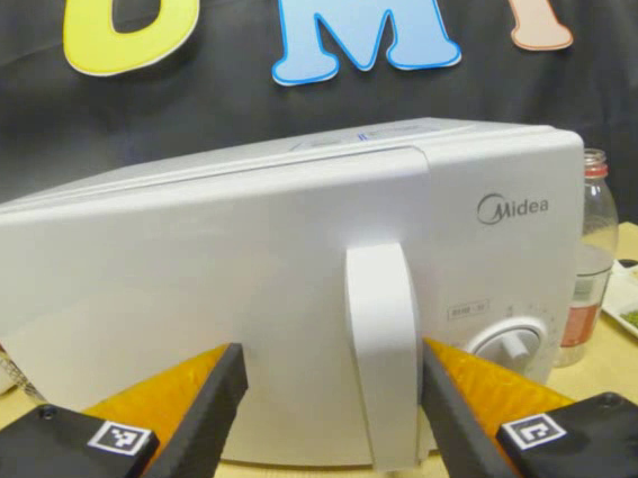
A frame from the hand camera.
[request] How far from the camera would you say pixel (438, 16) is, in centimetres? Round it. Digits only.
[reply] 53
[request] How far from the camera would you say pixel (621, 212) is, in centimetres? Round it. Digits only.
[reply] 60
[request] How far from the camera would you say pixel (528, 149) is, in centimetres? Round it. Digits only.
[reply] 12
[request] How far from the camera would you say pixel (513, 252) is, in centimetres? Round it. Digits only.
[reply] 14
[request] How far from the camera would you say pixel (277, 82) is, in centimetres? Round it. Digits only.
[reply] 55
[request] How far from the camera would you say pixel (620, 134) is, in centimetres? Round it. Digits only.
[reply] 56
